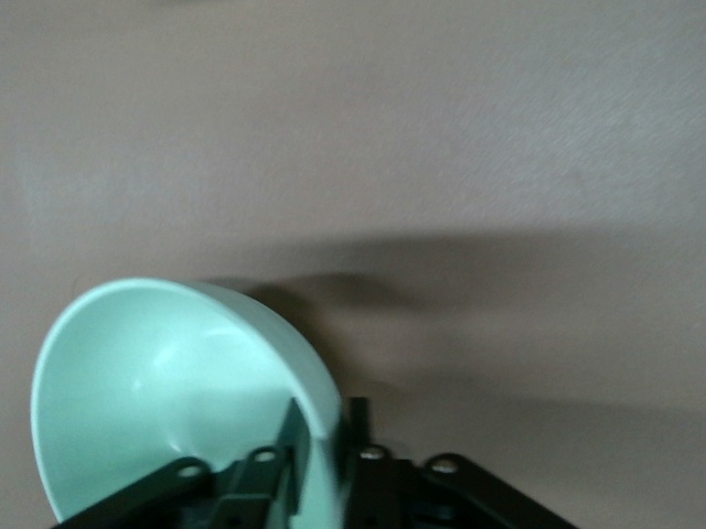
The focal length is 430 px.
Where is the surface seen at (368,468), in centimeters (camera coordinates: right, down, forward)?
(0.3, 5.3, 11.1)

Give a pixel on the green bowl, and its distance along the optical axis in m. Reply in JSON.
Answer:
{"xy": [154, 386], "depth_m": 0.193}

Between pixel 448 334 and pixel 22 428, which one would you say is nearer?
pixel 448 334

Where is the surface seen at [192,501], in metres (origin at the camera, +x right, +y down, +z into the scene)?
(-0.040, 0.059, 0.105)

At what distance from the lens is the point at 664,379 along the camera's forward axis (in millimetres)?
140

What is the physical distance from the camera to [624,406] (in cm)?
14.5

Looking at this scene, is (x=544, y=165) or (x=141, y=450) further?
(x=141, y=450)

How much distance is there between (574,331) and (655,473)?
0.055 m

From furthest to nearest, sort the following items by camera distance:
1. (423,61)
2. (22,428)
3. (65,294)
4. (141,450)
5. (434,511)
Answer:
(22,428) → (65,294) → (141,450) → (423,61) → (434,511)

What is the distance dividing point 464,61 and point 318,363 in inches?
4.60

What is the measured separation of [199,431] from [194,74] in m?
0.160

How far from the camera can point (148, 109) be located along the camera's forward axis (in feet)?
0.647

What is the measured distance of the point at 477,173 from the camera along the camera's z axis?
15.2cm

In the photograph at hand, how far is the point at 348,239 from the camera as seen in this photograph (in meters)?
0.172

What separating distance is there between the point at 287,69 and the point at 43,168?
0.151 meters

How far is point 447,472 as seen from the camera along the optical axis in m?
0.106

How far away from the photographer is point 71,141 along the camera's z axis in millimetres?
216

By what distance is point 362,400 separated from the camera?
6.06 inches
